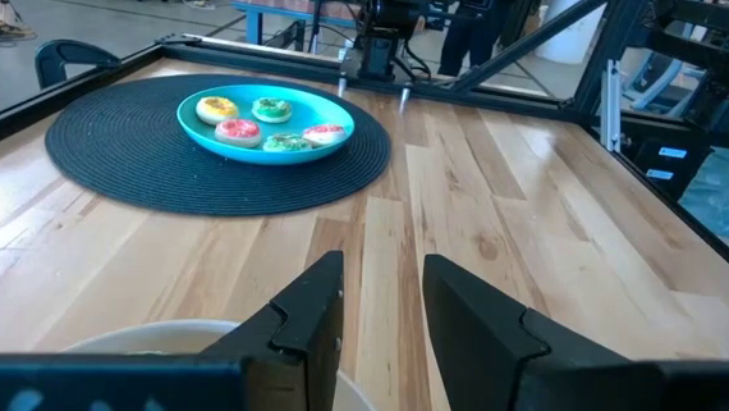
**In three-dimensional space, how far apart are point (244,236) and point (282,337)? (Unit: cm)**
My estimate is 28.8 cm.

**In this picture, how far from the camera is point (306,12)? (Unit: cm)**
The depth is 175.2 cm.

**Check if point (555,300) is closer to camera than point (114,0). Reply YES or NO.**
YES

